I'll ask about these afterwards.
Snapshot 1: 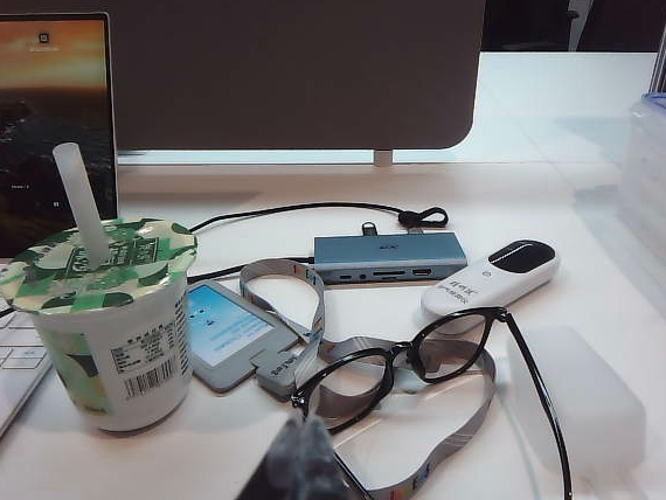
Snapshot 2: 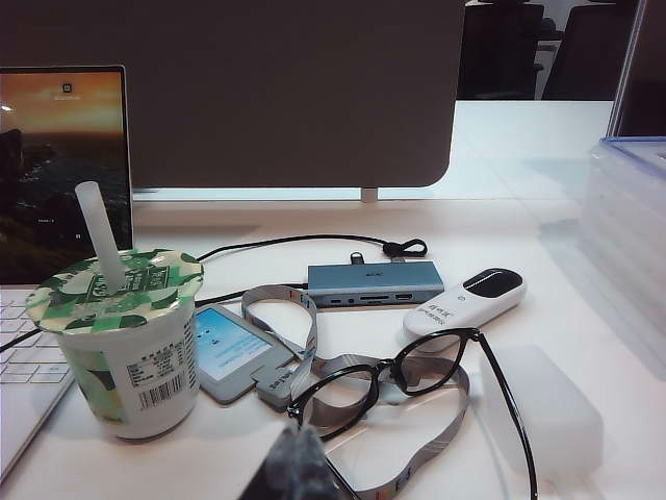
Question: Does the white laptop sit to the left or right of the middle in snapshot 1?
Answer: Left.

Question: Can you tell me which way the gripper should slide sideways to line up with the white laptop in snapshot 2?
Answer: Left.

